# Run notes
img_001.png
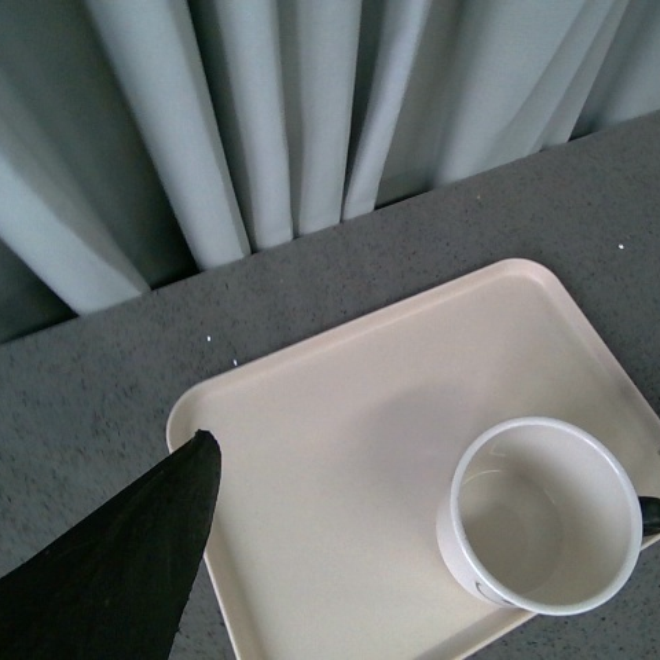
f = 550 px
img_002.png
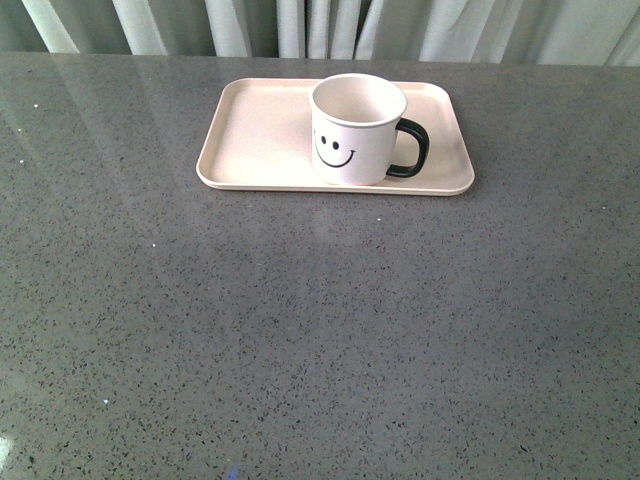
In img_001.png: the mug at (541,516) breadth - 94 mm.
